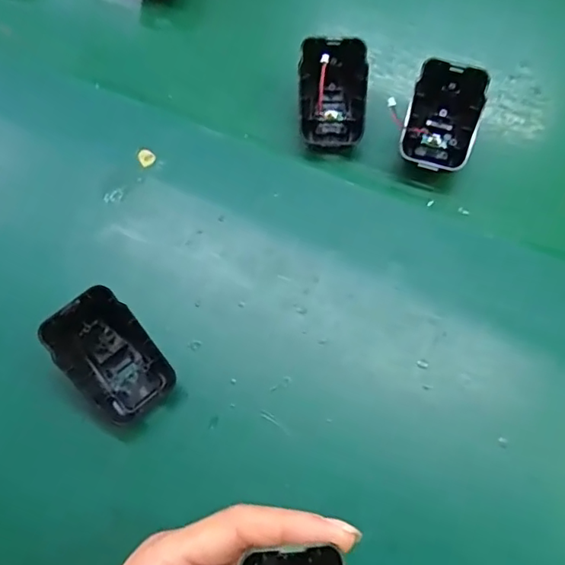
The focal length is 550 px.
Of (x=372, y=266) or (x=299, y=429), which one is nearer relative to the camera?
(x=299, y=429)

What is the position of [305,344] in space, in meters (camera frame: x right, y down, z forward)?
(0.013, 0.036, 0.319)

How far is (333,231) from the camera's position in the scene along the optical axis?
13.79 inches

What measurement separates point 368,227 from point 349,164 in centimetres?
5.4

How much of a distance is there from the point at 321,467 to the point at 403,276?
0.121 meters

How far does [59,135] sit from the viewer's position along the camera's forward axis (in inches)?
14.94

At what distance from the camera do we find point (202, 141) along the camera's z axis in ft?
1.234

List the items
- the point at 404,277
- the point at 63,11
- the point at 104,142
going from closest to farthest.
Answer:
the point at 404,277, the point at 104,142, the point at 63,11

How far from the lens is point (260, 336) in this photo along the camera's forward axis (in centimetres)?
32.1

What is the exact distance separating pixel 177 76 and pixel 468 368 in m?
0.287

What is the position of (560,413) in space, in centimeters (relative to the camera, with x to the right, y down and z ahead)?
(15.4, 7.3, 30.6)

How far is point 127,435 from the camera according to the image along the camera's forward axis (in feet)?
1.005

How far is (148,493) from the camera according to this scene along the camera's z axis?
29.5 centimetres

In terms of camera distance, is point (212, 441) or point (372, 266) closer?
point (212, 441)

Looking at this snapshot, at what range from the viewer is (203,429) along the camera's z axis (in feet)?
1.000

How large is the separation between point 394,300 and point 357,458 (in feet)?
0.307

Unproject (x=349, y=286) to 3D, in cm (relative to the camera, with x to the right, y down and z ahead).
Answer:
(4.0, 0.3, 33.4)

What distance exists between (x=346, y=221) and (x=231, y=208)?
74mm

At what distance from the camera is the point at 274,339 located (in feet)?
1.052

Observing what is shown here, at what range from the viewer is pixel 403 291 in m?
0.332

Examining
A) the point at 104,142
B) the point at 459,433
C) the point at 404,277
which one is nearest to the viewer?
the point at 459,433

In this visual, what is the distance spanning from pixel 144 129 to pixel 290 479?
24.8cm

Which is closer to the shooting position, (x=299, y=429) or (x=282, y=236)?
(x=299, y=429)
